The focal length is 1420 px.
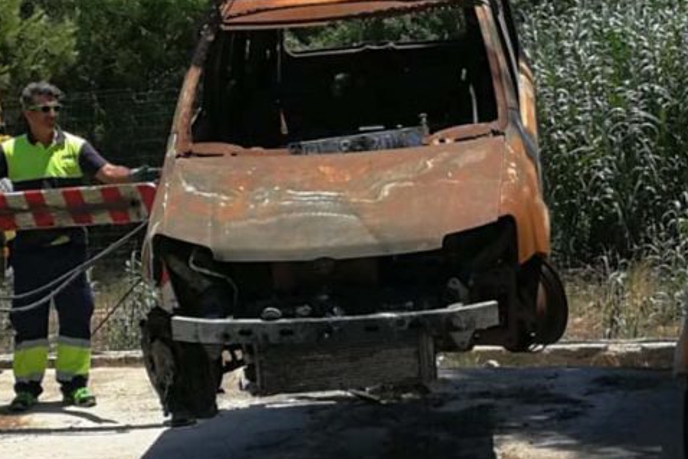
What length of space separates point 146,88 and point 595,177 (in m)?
7.98

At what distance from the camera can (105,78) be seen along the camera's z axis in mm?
19529

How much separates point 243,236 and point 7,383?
493cm

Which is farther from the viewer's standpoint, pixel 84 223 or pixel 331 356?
pixel 84 223

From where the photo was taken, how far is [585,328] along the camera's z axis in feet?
36.9

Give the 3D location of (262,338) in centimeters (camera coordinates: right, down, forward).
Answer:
(-33, 44, 572)

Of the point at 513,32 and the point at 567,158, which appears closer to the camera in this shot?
the point at 513,32

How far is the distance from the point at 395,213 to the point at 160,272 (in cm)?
105

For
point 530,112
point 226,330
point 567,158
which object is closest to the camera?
point 226,330

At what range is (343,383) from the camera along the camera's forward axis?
5.76m

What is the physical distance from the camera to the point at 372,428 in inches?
317

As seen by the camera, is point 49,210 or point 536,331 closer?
point 536,331

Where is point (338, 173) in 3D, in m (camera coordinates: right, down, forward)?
(-0.02, -0.25, 6.31)

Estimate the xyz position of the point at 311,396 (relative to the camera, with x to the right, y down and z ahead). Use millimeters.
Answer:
(-205, 1042, 8913)

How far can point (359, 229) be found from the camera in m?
5.85

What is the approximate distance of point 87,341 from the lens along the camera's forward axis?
29.8 feet

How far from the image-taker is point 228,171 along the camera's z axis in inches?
256

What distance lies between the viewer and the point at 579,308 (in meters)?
11.8

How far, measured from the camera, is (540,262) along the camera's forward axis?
20.9ft

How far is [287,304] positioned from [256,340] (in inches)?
13.3

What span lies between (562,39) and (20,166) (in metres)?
6.83

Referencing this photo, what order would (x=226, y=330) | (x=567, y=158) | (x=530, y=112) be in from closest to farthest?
1. (x=226, y=330)
2. (x=530, y=112)
3. (x=567, y=158)

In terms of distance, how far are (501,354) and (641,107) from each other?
3.66 metres
